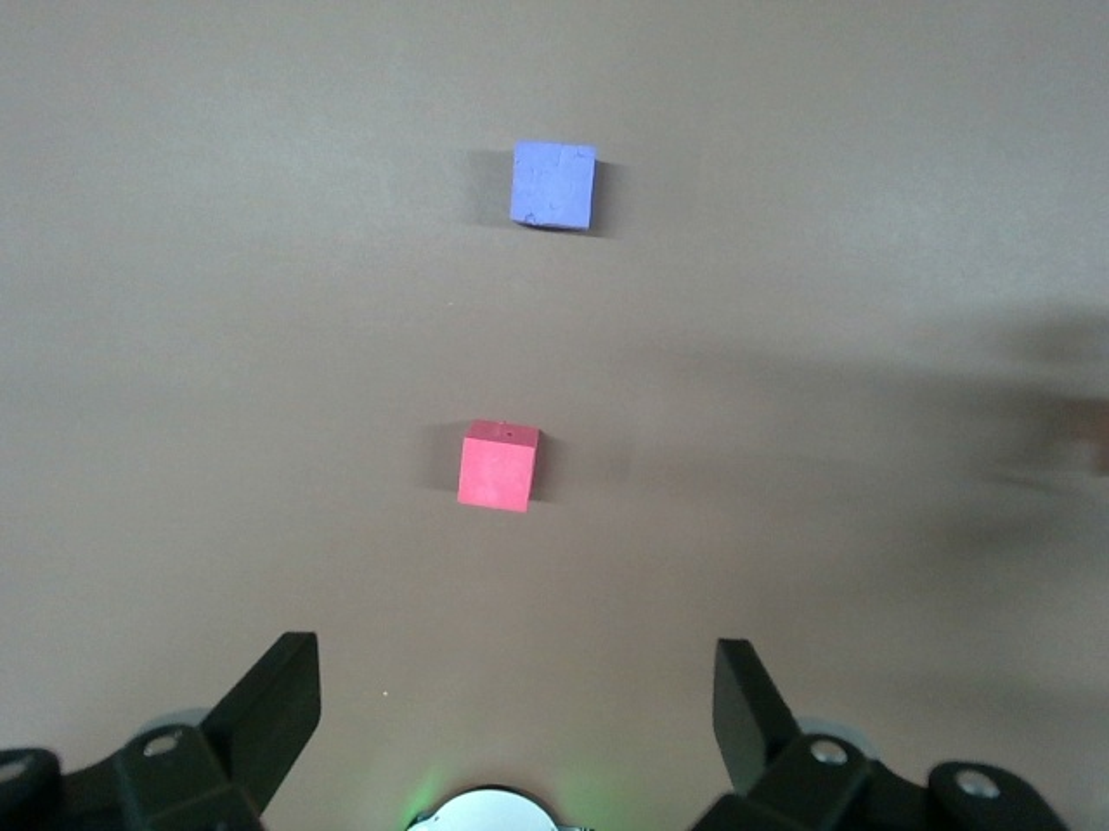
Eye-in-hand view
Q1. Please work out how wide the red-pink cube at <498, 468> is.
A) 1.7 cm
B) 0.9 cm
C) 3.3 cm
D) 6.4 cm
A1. D

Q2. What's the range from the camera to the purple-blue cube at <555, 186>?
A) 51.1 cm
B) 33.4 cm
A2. A

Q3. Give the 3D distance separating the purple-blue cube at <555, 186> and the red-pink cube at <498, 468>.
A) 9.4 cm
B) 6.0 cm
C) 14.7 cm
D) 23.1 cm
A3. D

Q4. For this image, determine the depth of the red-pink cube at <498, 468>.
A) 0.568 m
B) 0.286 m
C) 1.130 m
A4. A

